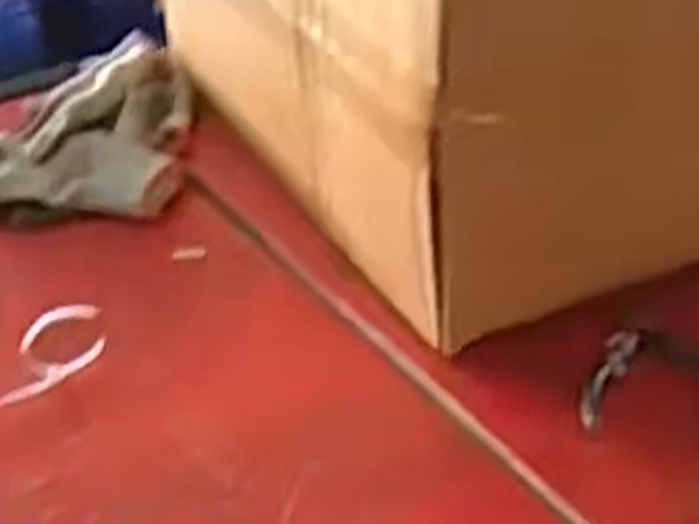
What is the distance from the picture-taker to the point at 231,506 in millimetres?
743

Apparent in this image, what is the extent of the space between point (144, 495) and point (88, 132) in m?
0.332

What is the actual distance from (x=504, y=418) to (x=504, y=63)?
0.193 metres

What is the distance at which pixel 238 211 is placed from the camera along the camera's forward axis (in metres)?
0.960

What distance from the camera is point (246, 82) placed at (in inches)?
38.06

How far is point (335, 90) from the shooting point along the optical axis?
2.731 ft

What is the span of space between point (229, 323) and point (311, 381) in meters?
0.077

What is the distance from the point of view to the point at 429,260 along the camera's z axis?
77.8cm

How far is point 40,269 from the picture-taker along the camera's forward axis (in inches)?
36.13

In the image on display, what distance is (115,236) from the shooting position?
3.108 ft

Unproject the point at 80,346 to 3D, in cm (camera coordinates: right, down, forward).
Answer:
(-16.9, 5.3, 84.6)

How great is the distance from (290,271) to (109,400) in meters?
0.157

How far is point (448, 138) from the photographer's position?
0.753 m

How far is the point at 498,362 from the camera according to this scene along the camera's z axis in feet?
2.634

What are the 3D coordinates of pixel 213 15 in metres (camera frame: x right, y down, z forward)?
(-0.099, -0.178, 0.986)

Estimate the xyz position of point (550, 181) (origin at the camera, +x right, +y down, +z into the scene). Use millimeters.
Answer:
(106, -44, 777)
